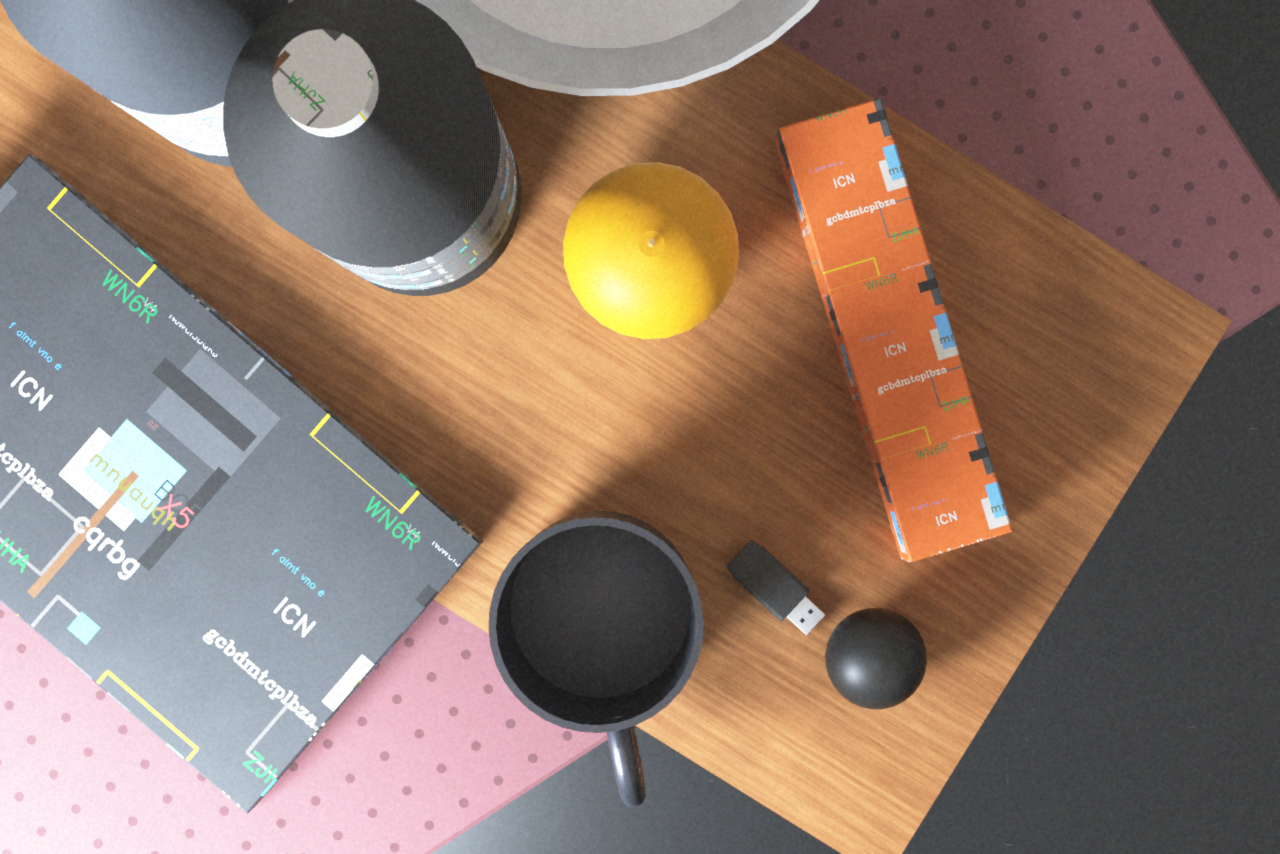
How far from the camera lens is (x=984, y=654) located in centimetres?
100.5

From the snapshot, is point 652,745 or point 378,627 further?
point 652,745

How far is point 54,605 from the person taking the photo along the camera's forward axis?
98.4 centimetres

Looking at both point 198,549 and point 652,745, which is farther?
point 652,745

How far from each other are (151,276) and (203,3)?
24.6cm

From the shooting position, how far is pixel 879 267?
97.0 centimetres

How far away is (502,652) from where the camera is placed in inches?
35.87

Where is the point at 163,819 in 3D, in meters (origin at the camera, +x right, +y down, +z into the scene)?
(-0.206, 0.169, 1.005)

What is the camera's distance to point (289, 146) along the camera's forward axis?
0.73 meters

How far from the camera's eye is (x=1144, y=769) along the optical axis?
1.64m

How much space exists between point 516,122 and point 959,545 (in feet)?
0.86

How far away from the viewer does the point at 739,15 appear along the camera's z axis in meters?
0.99

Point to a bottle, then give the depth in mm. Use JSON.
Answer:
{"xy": [374, 142], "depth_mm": 728}

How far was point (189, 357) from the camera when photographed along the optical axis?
98.6 centimetres

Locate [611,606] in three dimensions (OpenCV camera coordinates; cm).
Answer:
(-1.2, 7.7, 100.1)

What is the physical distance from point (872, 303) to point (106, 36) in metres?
0.35

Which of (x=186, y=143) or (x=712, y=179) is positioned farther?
(x=712, y=179)

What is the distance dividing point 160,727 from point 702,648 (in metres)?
0.23
